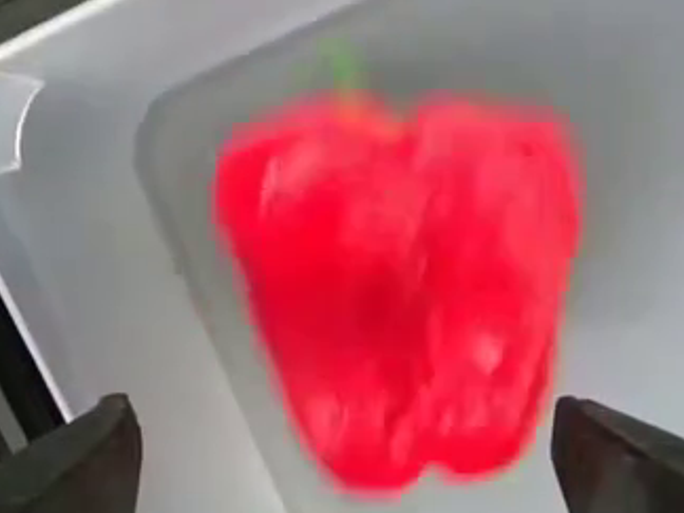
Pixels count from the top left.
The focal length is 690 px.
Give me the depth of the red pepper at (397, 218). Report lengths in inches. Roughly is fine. 4 inches
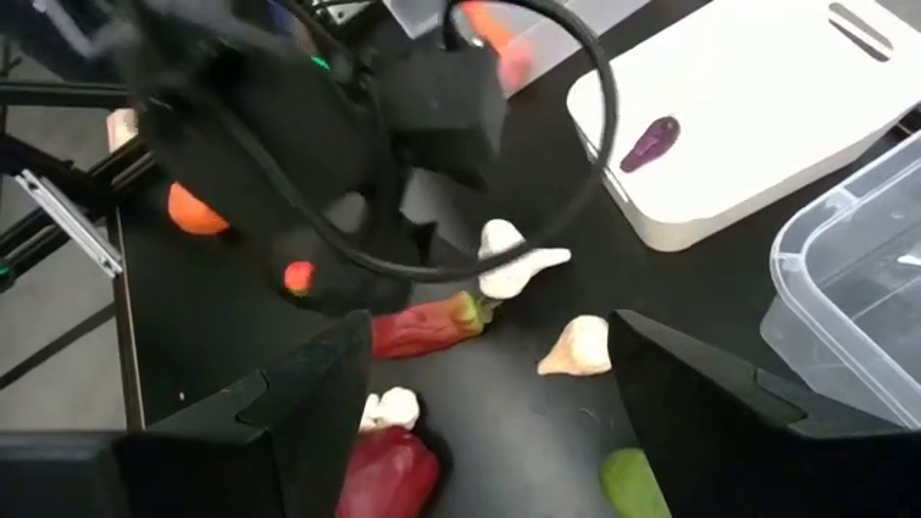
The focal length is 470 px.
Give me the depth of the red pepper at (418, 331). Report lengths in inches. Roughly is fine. 15 inches
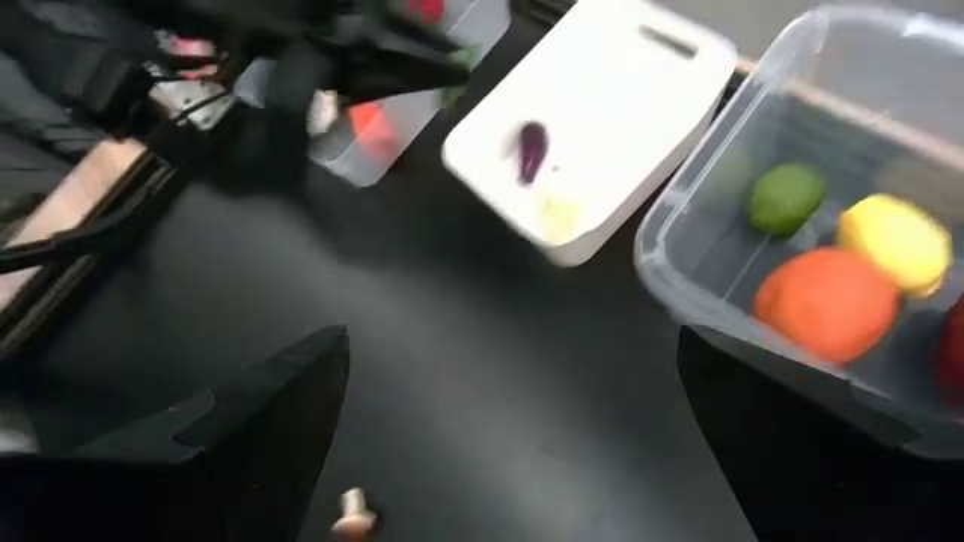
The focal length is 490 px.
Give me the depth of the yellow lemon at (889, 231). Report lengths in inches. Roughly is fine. 12 inches
